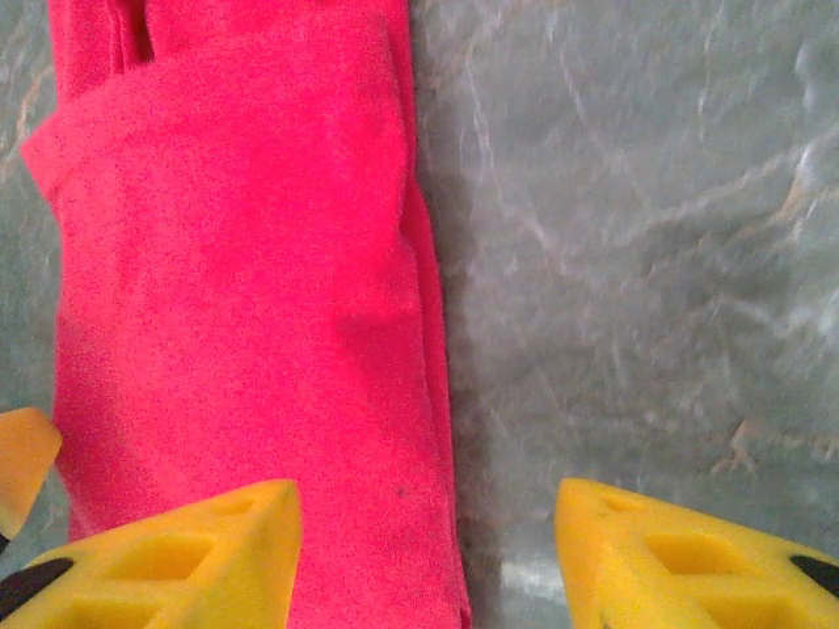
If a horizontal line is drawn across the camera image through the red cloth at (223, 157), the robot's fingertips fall below it.
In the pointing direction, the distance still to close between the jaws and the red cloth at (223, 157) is 8 centimeters.
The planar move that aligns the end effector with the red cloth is 6 centimeters to the left and 5 centimeters up.
